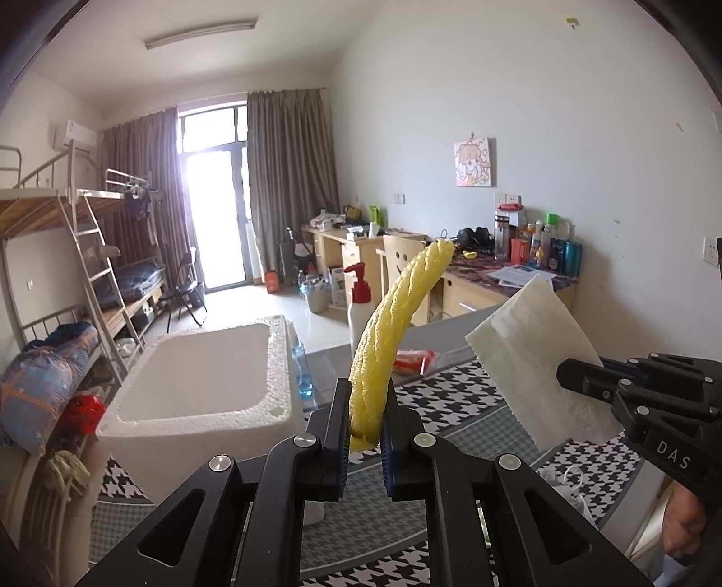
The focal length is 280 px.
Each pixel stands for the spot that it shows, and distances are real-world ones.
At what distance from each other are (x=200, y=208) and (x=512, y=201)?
3.587 meters

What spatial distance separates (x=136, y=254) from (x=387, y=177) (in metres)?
3.274

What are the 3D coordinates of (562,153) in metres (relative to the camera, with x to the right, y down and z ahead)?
(0.911, -0.734, 0.864)

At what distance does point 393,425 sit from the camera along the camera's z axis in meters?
0.085

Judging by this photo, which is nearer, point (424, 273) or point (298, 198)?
point (424, 273)

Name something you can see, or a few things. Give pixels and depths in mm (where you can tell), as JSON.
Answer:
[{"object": "worktop", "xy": [456, 407], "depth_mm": 378}, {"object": "yellow foam net", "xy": [397, 334]}, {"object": "box", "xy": [199, 407], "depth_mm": 294}]

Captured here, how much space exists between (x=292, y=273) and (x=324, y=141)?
6.290 feet

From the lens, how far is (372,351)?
103 mm

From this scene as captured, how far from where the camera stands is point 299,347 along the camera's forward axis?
15.70 inches

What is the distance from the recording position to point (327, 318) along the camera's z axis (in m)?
2.568

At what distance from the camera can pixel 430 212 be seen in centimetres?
192.0

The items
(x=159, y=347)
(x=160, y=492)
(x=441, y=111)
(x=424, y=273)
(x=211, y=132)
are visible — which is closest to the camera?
(x=424, y=273)

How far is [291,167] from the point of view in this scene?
3260 millimetres

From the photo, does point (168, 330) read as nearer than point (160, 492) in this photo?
No

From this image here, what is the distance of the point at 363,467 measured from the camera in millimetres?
296

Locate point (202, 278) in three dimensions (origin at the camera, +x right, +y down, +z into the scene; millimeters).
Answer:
(-2200, -494, 3330)

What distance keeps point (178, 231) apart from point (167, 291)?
821 millimetres

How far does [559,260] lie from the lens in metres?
1.007
